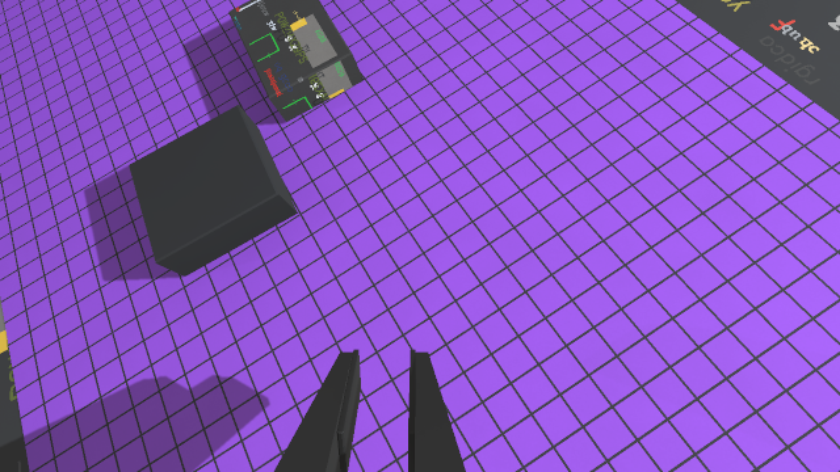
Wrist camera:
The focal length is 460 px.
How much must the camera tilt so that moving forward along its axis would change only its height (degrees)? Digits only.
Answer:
25
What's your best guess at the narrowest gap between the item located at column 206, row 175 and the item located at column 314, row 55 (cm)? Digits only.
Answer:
1.5
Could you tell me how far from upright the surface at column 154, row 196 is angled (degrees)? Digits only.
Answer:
90
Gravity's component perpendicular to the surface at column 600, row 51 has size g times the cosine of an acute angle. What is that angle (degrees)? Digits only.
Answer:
0
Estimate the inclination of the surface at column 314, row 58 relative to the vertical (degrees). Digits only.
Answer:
90
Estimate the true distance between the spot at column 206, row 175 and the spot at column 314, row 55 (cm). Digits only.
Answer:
8.0
